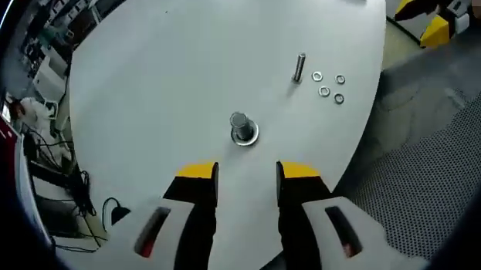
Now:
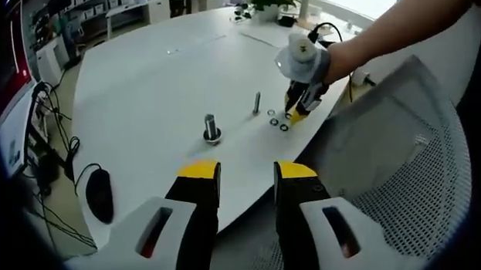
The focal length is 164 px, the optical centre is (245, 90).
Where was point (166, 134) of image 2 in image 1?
[179, 142]
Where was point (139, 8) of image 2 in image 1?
out of view
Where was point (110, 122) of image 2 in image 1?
[110, 138]
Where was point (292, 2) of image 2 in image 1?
out of view
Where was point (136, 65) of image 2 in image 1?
[122, 49]
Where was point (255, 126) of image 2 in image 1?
[301, 103]
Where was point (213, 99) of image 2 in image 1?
[231, 69]
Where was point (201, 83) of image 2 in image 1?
[208, 49]
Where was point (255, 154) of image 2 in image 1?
[310, 148]
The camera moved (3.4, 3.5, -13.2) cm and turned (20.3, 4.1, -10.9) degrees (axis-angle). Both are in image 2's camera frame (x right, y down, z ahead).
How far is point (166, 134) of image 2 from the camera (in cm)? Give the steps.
In image 1: (179, 142)
Lens distortion: too large to triangulate
Depth by eye ≈ 31.2 cm
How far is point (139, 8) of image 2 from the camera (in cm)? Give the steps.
In image 1: out of view, so can't triangulate
Depth by eye ≈ 373.8 cm
